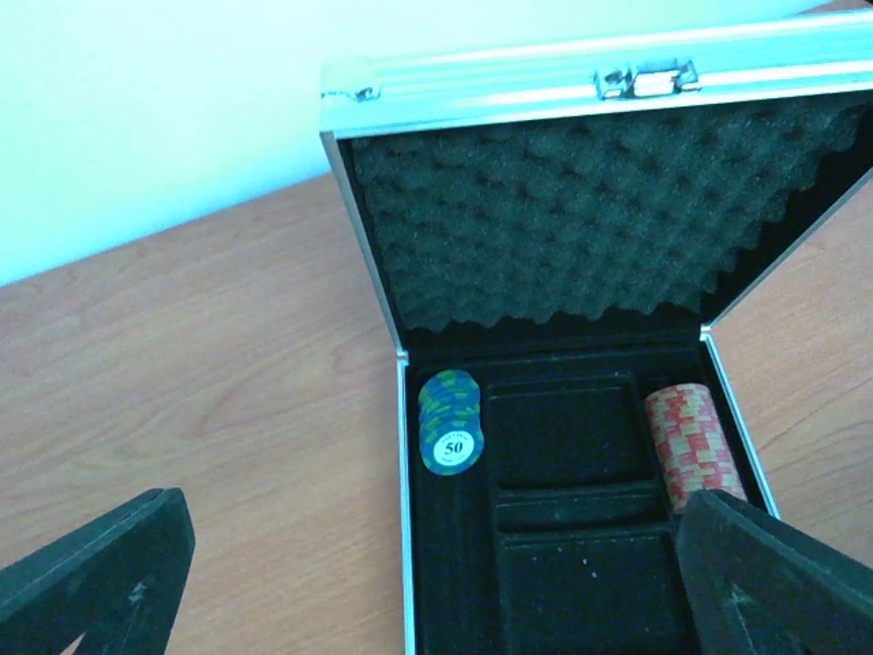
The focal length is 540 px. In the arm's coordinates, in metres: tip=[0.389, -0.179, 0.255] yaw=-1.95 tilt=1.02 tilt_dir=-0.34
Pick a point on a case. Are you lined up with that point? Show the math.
Case: at (565, 205)
Where the gripper would land if lowered vertically: (458, 627)
Error right in the picture: about 0.054 m
Error up in the picture: about 0.152 m
Picture right, in the arm's axes = (cos(yaw), sin(yaw)) = (cos(-1.95), sin(-1.95)) = (-0.370, -0.929)
Picture up, in the arm's axes = (-sin(yaw), cos(yaw)) = (0.929, -0.370)
Move = error right * picture right + error up * picture up = 0.054 * (-0.370, -0.929) + 0.152 * (0.929, -0.370) = (0.121, -0.106) m
Goal = tip + move = (0.389, -0.179) + (0.121, -0.106) = (0.510, -0.285) m
Distance to move = sqrt(0.121^2 + (-0.106)^2) = 0.161 m
Lined up (within 0.02 m)? 0.161 >= 0.02, so no
